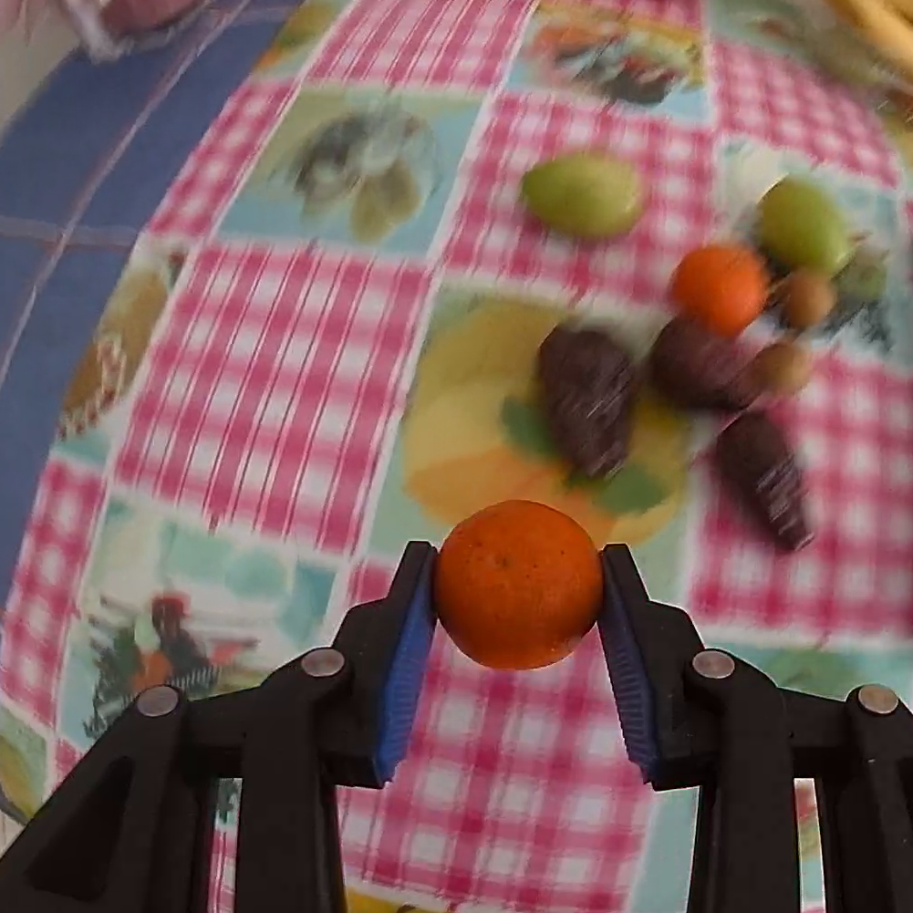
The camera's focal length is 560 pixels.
Under the rule 'ignore the orange at (518, 572) unless it is the nearer of it and the green pear-like fruit at (584, 193) to the lens', is the orange at (518, 572) ignored?
no
Turn the image a quarter turn counterclockwise. Which of the green pear-like fruit at (584, 193) or the orange at (518, 572) would then be further right?
the orange
